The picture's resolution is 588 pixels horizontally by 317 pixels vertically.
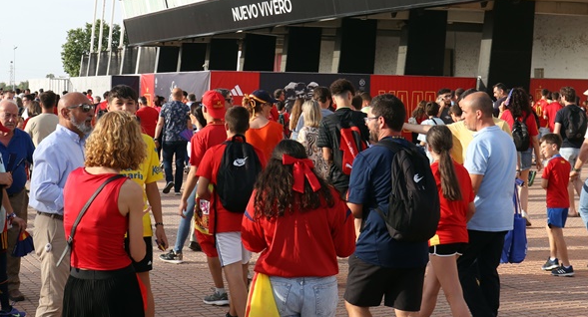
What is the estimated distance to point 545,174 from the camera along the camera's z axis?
982 cm

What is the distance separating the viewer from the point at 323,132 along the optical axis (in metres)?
8.74

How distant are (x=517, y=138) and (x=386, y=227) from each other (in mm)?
7989

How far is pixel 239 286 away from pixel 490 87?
2150 centimetres

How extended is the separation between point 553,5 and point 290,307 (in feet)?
85.9

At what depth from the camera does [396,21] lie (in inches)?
1537

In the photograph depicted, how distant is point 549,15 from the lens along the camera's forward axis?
107 ft

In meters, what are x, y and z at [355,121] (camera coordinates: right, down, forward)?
(0.60, -0.37, 8.79)

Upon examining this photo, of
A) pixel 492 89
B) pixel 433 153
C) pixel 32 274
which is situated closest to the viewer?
pixel 433 153

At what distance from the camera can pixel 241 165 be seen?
22.5ft

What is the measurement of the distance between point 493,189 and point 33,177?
328 centimetres

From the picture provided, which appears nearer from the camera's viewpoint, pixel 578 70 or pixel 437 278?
pixel 437 278

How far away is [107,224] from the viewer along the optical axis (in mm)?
4468

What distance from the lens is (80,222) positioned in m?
4.51

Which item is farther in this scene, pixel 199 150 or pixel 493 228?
pixel 199 150

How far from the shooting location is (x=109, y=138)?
4.61 meters

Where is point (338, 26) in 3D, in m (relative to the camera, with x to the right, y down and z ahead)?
(2.01, -5.92, 40.34)

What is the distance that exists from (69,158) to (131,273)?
1.66 meters

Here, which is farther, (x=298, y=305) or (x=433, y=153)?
(x=433, y=153)

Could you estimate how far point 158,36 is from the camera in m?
50.8

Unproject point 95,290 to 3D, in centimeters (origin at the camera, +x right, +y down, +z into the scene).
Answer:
(-98, 65, 446)

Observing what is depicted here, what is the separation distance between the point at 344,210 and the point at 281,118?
14327mm

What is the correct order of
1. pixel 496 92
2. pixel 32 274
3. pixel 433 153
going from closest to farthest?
1. pixel 433 153
2. pixel 32 274
3. pixel 496 92
